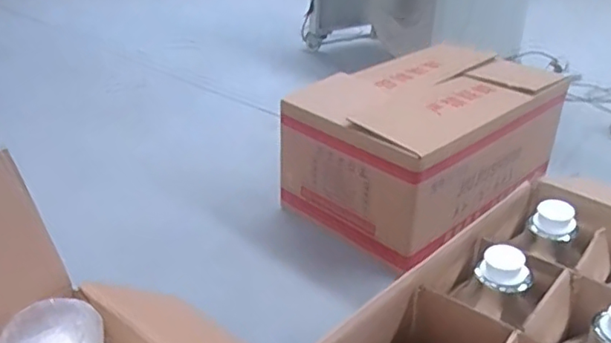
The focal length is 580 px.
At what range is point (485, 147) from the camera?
4.505 feet

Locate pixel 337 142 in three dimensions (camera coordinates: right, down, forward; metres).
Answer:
(0.075, -0.068, 1.342)

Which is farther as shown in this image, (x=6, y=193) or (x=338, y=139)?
(x=338, y=139)

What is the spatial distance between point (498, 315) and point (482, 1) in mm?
1956

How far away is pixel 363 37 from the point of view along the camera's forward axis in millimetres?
2871

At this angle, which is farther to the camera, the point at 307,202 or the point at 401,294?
the point at 307,202

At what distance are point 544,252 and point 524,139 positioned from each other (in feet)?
3.02

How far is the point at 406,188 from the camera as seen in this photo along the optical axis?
1251mm

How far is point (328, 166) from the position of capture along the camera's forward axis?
1.37 meters

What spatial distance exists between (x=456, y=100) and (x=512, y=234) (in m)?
0.76

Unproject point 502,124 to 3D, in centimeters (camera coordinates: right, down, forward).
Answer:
(47.2, -11.3, 139.1)

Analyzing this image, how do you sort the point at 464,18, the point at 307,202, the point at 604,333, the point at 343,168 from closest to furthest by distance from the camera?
the point at 604,333 < the point at 343,168 < the point at 307,202 < the point at 464,18

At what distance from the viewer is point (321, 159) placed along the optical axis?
4.511 ft

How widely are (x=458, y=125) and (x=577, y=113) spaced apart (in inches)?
43.39

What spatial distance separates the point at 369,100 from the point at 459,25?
0.95 meters

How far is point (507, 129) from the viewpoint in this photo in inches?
56.47

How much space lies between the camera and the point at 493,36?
2.41 metres

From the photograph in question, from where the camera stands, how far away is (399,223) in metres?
1.31

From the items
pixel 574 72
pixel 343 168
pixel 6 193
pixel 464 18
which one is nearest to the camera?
pixel 6 193

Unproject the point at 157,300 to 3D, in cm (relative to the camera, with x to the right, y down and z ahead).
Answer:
(-22.1, 19.3, 86.7)

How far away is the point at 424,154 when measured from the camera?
1194mm

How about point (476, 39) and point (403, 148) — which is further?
point (476, 39)

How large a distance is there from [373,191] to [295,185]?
26.7 cm
